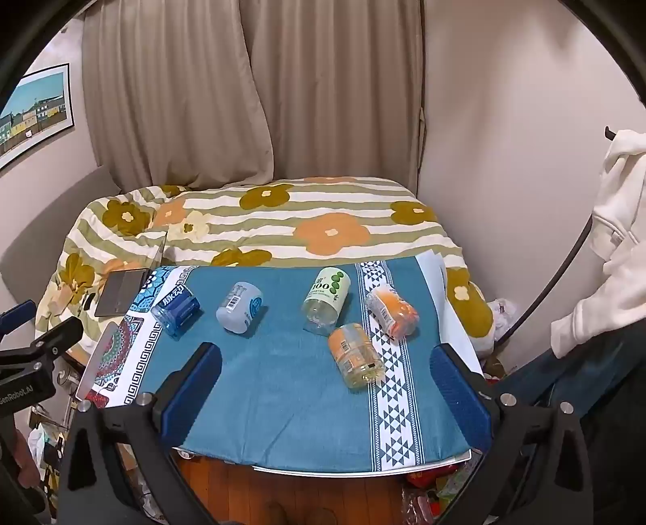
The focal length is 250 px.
**Please report the distance between the lens and the point at (368,353). A rough figure will do.**
32 centimetres

**quick q: the point at (187,375) under 5 centimetres from the cam?**
nope

**How far into the scene is the point at (148,320), counting from the camera? A rough figure will do.**
43 centimetres

**How much more remote from the camera is the point at (324,469) than the point at (506,402)? A rough figure will do.**
19 centimetres

**Which is nearer to us in this shot, the point at (392,247) or the point at (476,383)?**
the point at (476,383)

**What's the straight distance from the point at (148,320) over to the point at (187,375)? A rough figure will do.**
48 centimetres

**Give me the direct distance from the point at (324,469) to the point at (476,383). A rough figure will do.**
28 centimetres

